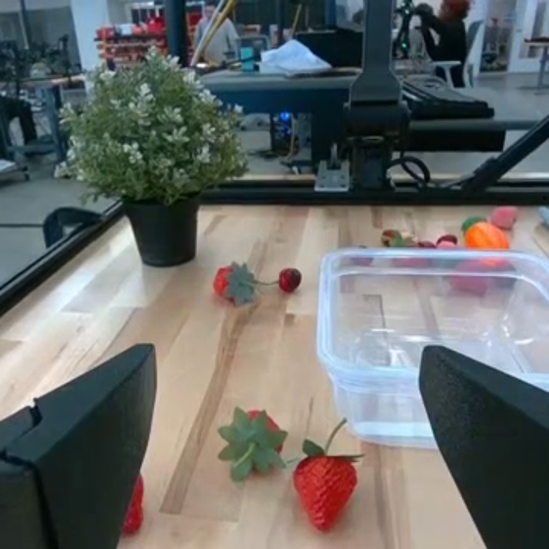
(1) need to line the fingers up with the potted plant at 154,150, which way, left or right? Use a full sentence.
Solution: To center on the potted plant at 154,150, the arm must translate left.
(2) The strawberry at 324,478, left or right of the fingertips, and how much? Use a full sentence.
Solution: The horizontal offset in the image from the tool tip to the strawberry at 324,478 is 30 mm to the right.
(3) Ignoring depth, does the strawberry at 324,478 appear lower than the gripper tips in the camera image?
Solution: Yes.
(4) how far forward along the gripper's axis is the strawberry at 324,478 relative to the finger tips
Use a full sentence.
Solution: In the gripper's forward direction, the gap from the tips to the strawberry at 324,478 measures 108 mm.
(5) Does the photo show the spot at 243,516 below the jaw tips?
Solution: Yes.
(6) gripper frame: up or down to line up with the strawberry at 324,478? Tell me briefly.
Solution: It's down in the gripper's frame.
